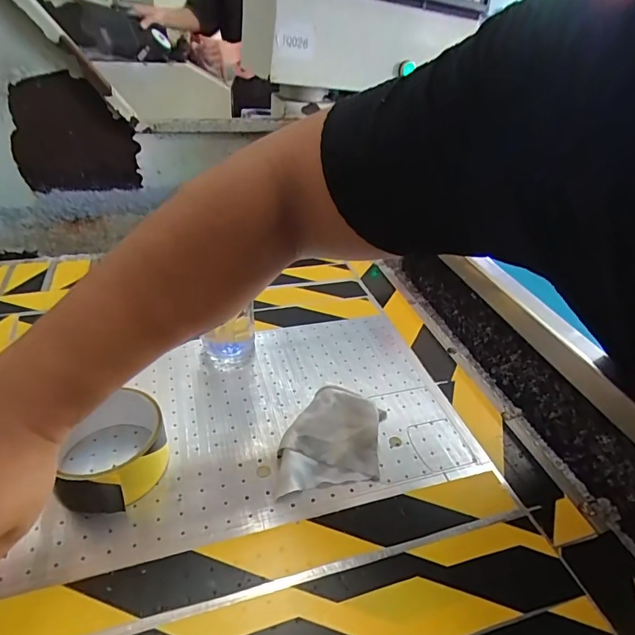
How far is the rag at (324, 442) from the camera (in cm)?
37.2
